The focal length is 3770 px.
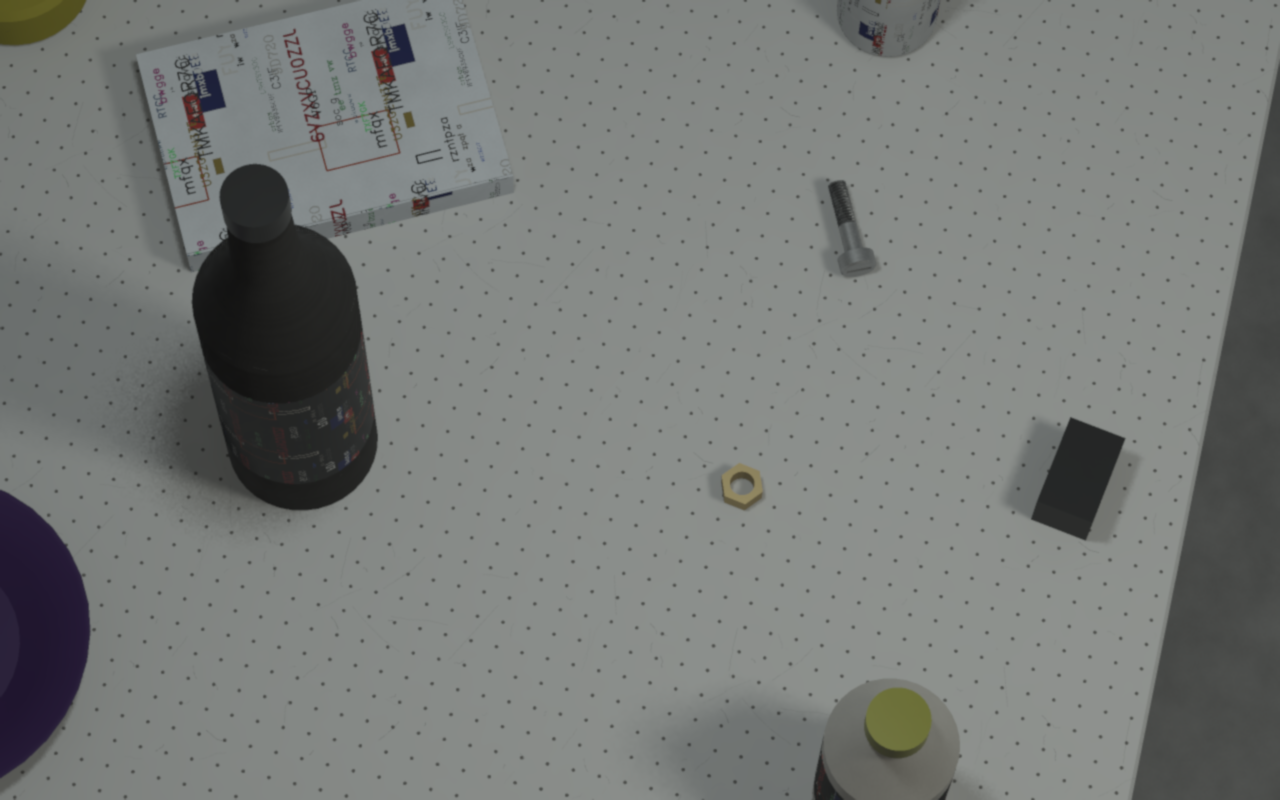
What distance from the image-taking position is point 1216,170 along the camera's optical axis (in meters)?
1.963

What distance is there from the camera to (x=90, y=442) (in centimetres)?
190.1

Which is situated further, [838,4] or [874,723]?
[838,4]

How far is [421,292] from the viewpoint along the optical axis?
193.2 centimetres

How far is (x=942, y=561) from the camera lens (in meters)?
1.884

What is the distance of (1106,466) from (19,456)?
545mm

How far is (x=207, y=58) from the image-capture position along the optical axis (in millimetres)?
1954

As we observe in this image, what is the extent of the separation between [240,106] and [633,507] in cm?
29.3

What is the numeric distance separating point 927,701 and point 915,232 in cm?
30.3

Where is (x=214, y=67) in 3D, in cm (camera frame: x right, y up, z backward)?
(-22.0, 17.2, -195.2)

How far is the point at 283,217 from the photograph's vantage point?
162.3cm

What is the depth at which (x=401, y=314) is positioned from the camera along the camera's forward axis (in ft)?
6.325

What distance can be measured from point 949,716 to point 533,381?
0.300m

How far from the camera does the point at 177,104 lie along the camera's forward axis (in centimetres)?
194.4

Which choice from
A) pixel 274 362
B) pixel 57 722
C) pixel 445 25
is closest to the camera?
pixel 274 362

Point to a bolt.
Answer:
[849,234]

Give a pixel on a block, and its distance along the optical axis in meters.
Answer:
(1077, 478), 1.871 meters

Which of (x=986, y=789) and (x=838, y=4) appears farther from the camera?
(x=838, y=4)

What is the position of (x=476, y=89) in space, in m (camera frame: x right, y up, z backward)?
(-0.085, 0.161, -1.950)
